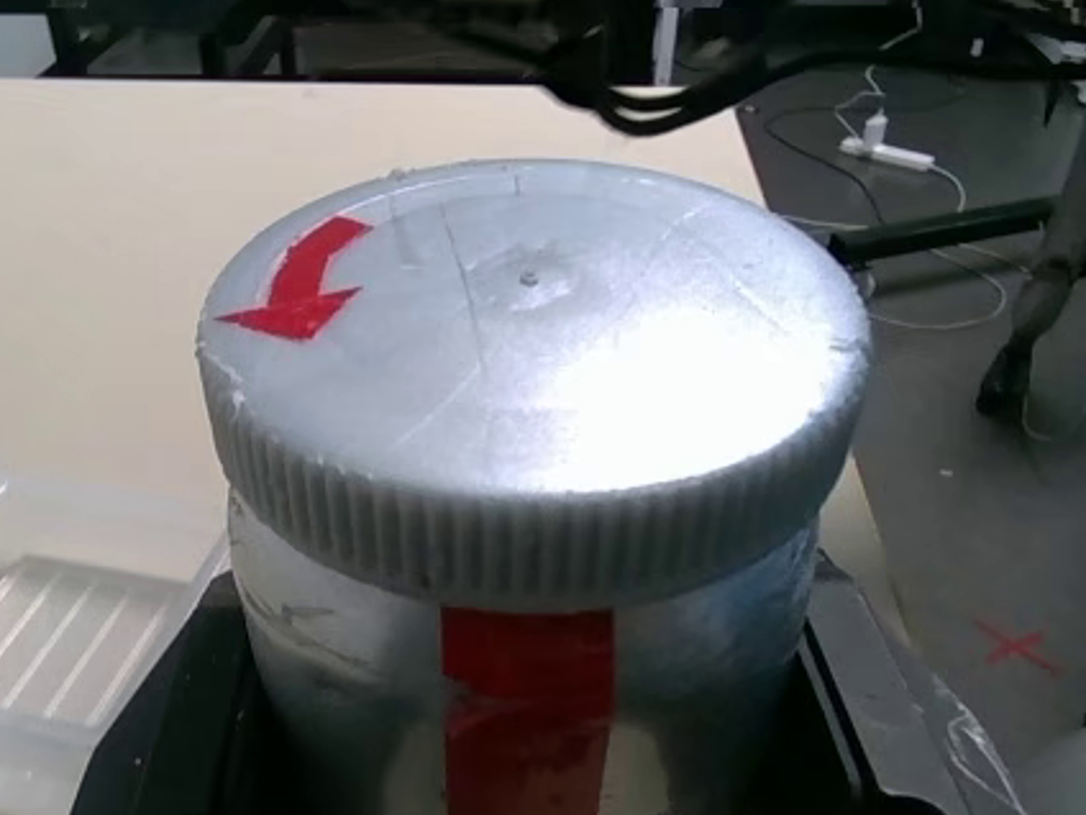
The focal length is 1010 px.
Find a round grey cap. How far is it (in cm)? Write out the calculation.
Location: (505, 385)
Edges: (206, 386), (861, 386)
Size in pixels = 861 − 206 = 655 px
Actual size ≈ 4.9 cm
Depth = focal length × actual size / size in pixels = 1010 × 4.9 / 655 = 7.6 cm
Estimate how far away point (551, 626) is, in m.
0.07
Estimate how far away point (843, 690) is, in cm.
8.8
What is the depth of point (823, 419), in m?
0.07
